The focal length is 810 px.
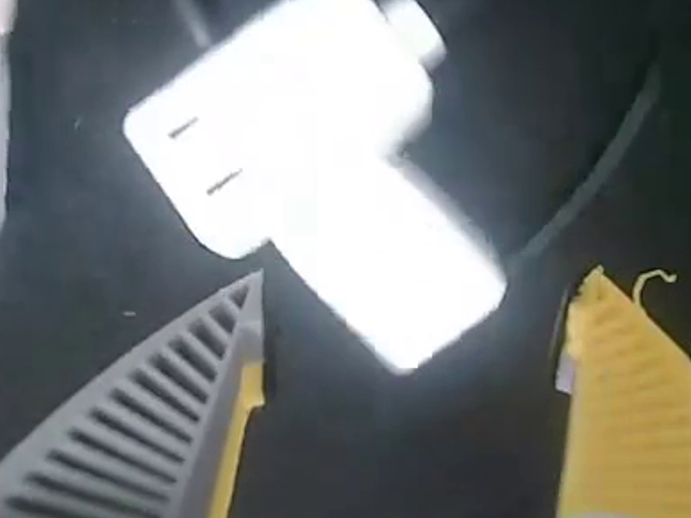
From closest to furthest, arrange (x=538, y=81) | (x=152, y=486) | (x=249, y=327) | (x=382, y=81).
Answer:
1. (x=152, y=486)
2. (x=249, y=327)
3. (x=382, y=81)
4. (x=538, y=81)

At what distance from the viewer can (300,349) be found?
0.201m

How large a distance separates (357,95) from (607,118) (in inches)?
2.42

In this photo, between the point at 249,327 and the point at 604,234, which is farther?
the point at 604,234

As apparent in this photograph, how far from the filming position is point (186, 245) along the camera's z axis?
0.187m

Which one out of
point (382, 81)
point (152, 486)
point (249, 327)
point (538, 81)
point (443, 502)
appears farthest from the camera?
point (443, 502)

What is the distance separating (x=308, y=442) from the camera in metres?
0.216

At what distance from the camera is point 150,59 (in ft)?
0.537

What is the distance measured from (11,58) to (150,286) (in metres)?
0.060

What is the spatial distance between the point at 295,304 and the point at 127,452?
4.05 inches

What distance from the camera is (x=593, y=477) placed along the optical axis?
89mm

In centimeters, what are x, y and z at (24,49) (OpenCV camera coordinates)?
(-6.5, -4.2, 16.3)

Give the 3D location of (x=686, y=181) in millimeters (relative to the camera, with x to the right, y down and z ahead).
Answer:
(76, -17, 179)

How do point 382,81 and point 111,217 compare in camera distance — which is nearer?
point 382,81

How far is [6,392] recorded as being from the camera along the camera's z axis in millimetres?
208

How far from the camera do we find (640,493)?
0.087 meters

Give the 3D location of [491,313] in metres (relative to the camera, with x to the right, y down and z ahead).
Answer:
(0.035, 0.013, 0.196)

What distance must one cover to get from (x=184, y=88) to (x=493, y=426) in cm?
12.1

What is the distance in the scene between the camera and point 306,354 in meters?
0.202

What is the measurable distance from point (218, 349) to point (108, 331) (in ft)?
0.319

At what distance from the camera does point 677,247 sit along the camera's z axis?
0.187 m

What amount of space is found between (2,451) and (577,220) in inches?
6.17

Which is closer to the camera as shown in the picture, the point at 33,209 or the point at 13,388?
the point at 33,209
